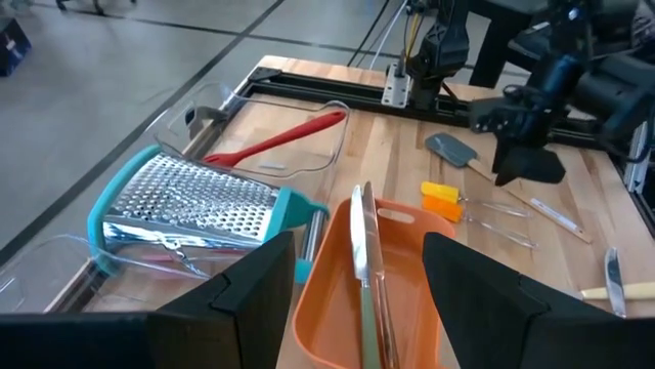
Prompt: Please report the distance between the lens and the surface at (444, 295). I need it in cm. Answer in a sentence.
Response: Relative to the camera, the surface at (444, 295) sits at a depth of 9.1 centimeters.

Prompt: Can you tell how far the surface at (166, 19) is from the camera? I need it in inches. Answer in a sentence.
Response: The estimated depth of the surface at (166, 19) from the camera is 124.1 inches.

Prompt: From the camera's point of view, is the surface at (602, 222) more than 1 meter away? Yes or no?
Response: No

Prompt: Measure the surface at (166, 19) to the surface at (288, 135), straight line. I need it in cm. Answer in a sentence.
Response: The direct distance between the surface at (166, 19) and the surface at (288, 135) works out to 340.1 centimeters.

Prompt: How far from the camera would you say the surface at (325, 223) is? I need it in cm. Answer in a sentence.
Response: In this image, the depth of the surface at (325, 223) is roughly 44.2 centimeters.

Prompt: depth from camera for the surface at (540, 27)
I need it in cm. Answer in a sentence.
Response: From where the picture was taken, the surface at (540, 27) is about 79.8 centimeters away.

